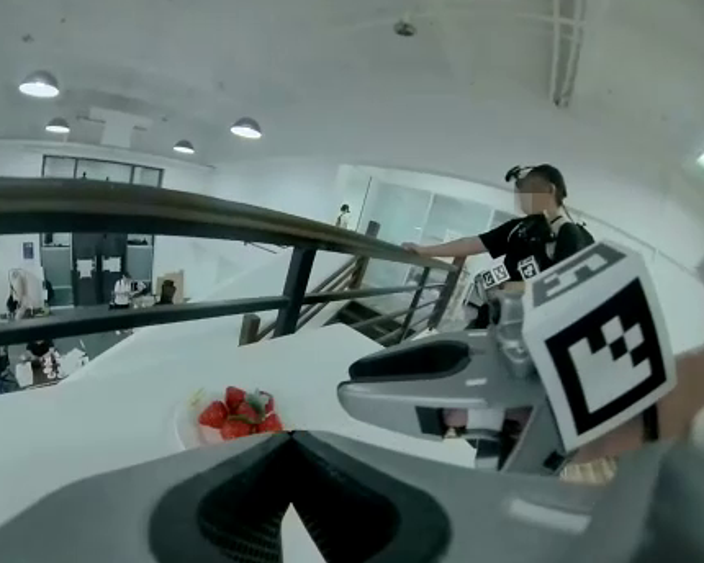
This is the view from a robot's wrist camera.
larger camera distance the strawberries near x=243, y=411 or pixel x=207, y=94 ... Pixel x=207, y=94
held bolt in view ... False
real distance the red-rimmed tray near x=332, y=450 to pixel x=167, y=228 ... Red-rimmed tray not visible
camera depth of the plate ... 22.1 cm
